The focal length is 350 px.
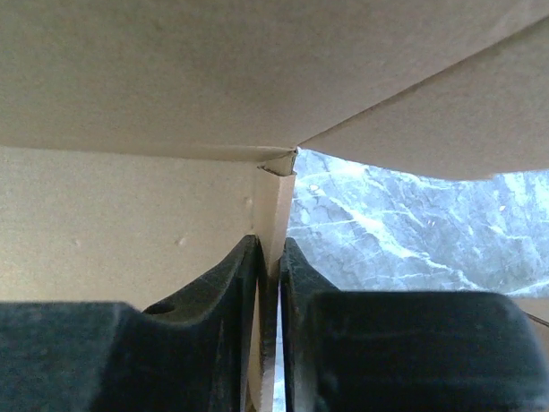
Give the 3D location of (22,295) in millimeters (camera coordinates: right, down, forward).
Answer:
(-109, 38, 153)

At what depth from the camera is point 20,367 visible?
0.101 feet

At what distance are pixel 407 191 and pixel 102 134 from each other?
14.3 cm

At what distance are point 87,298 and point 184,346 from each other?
0.13m

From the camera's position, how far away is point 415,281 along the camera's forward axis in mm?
189

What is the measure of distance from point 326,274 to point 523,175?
126mm

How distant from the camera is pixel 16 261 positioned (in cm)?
15.1

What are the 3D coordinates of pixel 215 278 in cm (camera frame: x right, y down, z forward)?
(-1.6, 2.0, 9.8)

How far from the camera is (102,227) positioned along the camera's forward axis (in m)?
0.15

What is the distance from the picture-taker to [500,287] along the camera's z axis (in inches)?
7.83

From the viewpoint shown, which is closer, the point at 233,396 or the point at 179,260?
the point at 233,396

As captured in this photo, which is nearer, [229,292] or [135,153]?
[229,292]

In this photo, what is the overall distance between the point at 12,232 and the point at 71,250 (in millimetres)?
24

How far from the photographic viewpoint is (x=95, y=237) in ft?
0.51

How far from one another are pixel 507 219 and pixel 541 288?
5.0 centimetres

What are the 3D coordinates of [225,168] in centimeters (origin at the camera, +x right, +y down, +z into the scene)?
(-2.2, -1.7, 15.8)

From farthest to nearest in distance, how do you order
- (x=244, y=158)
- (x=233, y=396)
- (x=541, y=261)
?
1. (x=541, y=261)
2. (x=244, y=158)
3. (x=233, y=396)

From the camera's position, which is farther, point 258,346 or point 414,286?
point 414,286

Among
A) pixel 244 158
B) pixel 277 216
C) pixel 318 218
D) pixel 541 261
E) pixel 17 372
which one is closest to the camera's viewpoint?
pixel 17 372

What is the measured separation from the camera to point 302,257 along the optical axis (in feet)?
0.39

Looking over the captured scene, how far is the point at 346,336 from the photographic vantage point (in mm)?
32

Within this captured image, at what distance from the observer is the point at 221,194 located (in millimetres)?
160

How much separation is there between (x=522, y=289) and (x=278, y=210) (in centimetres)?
16.7
